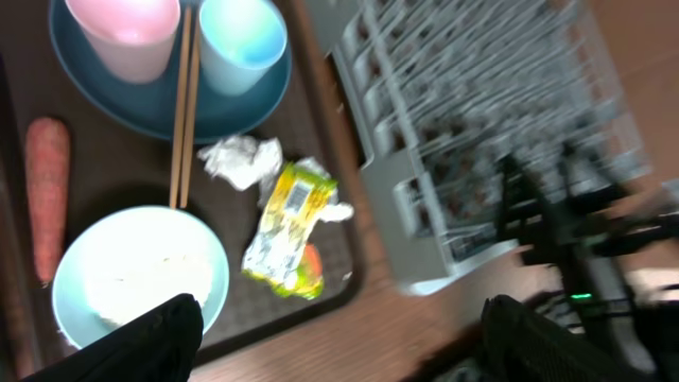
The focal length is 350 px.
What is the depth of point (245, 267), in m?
0.34
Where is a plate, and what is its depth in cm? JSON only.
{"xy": [138, 104], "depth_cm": 32.8}
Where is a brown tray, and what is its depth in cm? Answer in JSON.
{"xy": [121, 159], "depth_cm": 31.6}
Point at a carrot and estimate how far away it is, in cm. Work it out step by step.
Position in the image: (48, 142)
Edge pixels: (47, 118), (47, 283)
Apparent span = 283 - 118 = 165 px
True span: about 13.2 cm
Depth = focal length * true span / apparent span = 350 * 13.2 / 165 = 28.0 cm
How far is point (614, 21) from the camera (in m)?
0.70
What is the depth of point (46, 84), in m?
0.30
